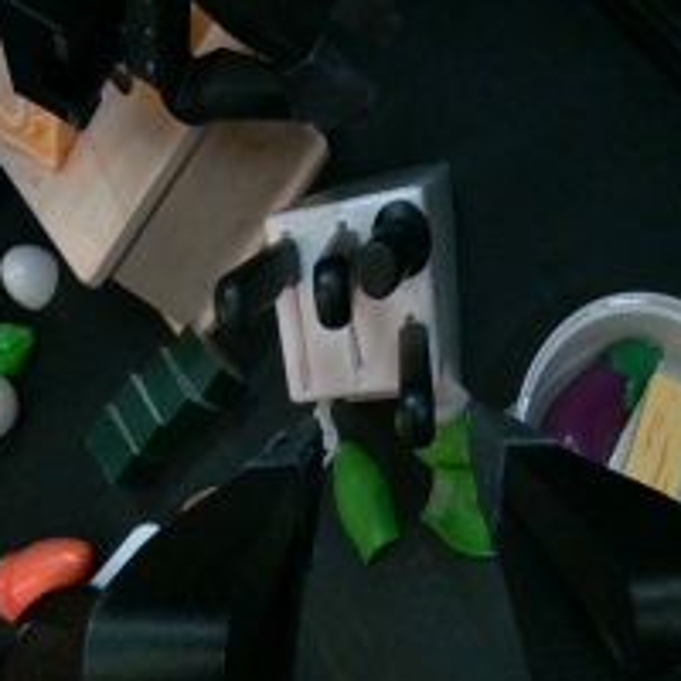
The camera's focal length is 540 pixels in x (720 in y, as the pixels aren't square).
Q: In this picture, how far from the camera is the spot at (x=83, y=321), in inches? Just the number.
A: 16.4
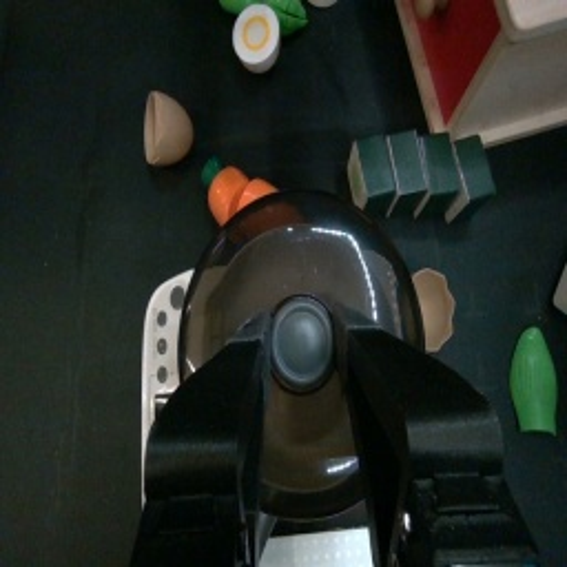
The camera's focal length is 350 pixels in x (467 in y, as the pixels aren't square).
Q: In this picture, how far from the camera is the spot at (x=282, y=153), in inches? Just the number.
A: 11.6
